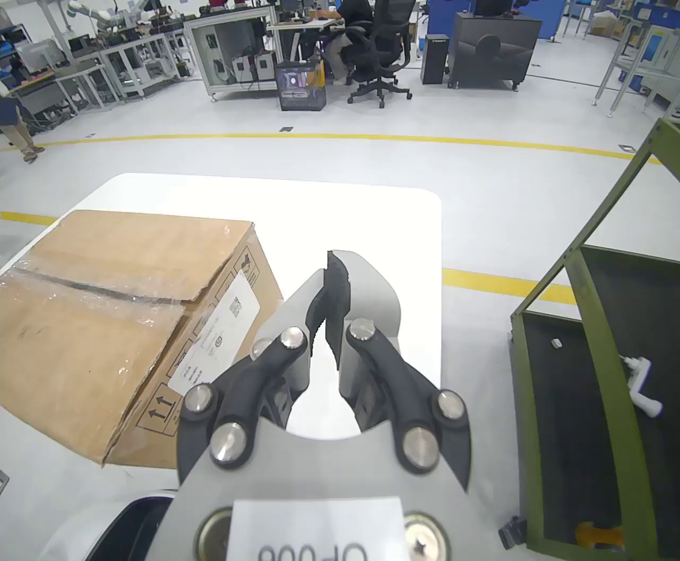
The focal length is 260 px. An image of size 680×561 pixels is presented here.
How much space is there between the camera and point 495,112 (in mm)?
2150

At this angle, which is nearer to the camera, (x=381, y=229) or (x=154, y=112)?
(x=381, y=229)

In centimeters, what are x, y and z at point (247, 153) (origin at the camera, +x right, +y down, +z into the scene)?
(-64.8, -94.2, 199.0)

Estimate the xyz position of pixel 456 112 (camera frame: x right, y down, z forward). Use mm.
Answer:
(1129, -1439, 2182)

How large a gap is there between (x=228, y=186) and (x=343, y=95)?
2606 mm

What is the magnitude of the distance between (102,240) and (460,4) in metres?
4.394

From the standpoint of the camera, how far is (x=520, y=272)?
1127 mm

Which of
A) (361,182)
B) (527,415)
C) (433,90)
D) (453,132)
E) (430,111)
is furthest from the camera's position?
(433,90)

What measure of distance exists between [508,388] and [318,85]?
2.776 meters

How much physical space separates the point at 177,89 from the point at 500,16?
382.5 cm

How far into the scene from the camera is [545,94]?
2.382 m

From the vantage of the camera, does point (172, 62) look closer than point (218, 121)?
No

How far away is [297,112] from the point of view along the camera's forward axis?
2.409m

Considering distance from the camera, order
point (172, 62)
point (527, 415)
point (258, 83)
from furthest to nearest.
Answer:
point (172, 62) → point (258, 83) → point (527, 415)

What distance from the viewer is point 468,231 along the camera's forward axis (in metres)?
1.310

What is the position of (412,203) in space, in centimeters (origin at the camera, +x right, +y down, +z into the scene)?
(16.8, -14.3, 51.6)

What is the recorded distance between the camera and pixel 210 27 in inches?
104.53

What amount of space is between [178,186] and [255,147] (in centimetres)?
163.3

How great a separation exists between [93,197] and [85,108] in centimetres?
432.7

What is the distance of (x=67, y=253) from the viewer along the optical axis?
0.264 m

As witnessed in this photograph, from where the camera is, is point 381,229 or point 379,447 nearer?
point 379,447

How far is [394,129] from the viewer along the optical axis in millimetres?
2054

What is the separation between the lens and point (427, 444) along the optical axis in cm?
5.9
